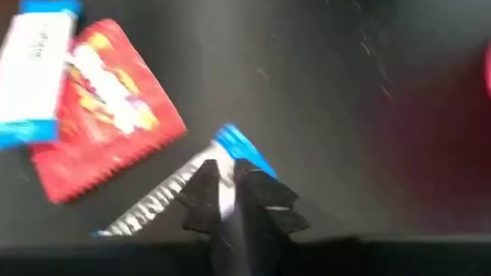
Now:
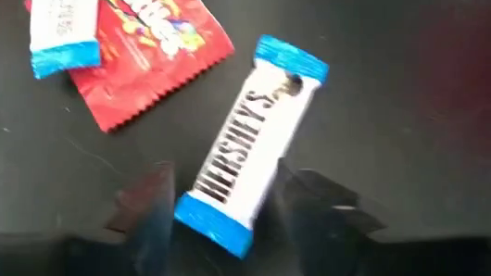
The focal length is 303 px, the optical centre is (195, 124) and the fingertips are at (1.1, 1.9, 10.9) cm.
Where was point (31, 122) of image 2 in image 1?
out of view
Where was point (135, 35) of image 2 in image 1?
[94, 112]
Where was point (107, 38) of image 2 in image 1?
[68, 113]
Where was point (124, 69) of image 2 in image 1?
[81, 143]
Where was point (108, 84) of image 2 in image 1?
[64, 157]
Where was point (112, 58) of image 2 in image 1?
[71, 132]
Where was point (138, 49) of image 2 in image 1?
[96, 125]
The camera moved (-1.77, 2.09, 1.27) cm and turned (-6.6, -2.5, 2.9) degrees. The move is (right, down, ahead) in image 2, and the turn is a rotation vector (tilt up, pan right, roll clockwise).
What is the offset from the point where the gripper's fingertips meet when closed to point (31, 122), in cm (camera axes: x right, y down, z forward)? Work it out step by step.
In image 1: out of view, so can't triangulate
Depth by eye ≈ 14.6 cm
Right of the camera = (x - centre x) · depth / focal length = (31 - 195) · 14.6 / 303 = -7.9 cm
Down from the camera = (y - centre y) · depth / focal length = (122 - 124) · 14.6 / 303 = -0.1 cm
Offset = (right, down, depth) - fingertips = (-7.9, -0.1, 14.6) - (1.1, 1.9, 10.9) = (-9.0, -2.0, 3.7) cm
Would the fingertips close on that exact spot? no
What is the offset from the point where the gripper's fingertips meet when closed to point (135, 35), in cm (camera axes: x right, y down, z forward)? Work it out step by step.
In image 1: (94, 112)
Lens distortion: small
Corrected for the turn = (94, 112) rotated by (6.6, 2.5, -2.9) degrees = (106, 82)
Shift in y = 82 - 35 = 47 px
Pixels from centre = 82 - 124 = -42 px
Depth = (focal length · move down - pixels from centre · move ahead) / shift = (303 · 2.09 - (-42) · 1.27) / 47 = (633.27 - (-53.34)) / 47 = 686.61 / 47 = 14.6 cm
Right of the camera = (x - centre x) · depth / focal length = (135 - 195) · 14.6 / 303 = -2.9 cm
Down from the camera = (y - centre y) · depth / focal length = (35 - 124) · 14.6 / 303 = -4.3 cm
Offset = (right, down, depth) - fingertips = (-2.9, -4.3, 14.6) - (1.1, 1.9, 10.9) = (-4.0, -6.2, 3.7) cm
Would the fingertips close on that exact spot? no
